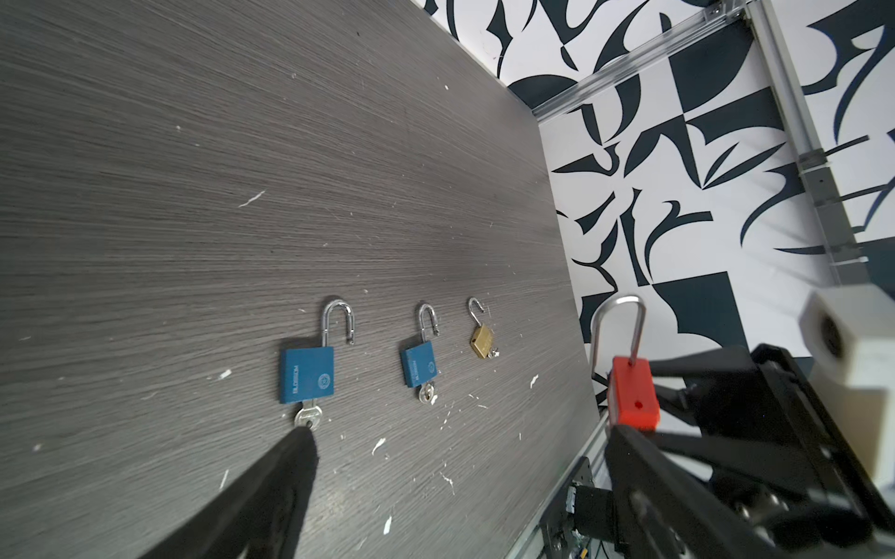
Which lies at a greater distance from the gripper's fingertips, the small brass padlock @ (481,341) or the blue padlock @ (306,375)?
small brass padlock
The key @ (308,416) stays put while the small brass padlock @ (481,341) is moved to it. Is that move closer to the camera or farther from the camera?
closer
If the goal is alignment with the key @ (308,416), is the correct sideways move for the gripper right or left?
left
